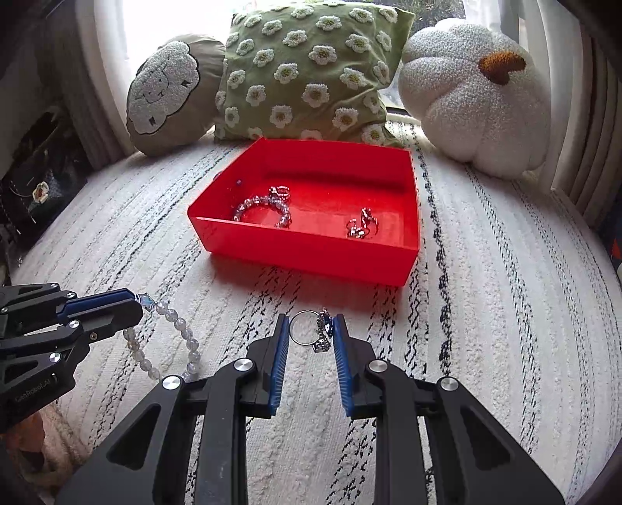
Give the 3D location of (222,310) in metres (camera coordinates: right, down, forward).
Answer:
(-0.077, 0.046, 0.197)

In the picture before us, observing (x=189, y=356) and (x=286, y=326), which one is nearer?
(x=286, y=326)

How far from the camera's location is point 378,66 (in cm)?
31.6

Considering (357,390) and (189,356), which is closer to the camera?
(357,390)

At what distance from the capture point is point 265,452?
120 millimetres

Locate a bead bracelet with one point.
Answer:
(171,334)

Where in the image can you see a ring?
(311, 328)

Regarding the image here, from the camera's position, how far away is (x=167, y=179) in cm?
38.7

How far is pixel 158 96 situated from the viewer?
15.16 inches

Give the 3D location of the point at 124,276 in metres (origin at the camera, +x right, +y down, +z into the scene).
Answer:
(-0.231, 0.022, 0.233)

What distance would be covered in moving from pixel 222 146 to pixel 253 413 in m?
0.524

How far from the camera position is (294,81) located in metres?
0.336

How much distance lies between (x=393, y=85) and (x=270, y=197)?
449 mm

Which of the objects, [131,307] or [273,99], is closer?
[131,307]

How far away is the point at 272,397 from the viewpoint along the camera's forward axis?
0.232 feet

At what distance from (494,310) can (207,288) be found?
0.276 metres

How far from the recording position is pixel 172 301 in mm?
207

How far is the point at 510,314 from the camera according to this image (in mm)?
165

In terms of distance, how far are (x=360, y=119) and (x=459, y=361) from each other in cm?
38.5
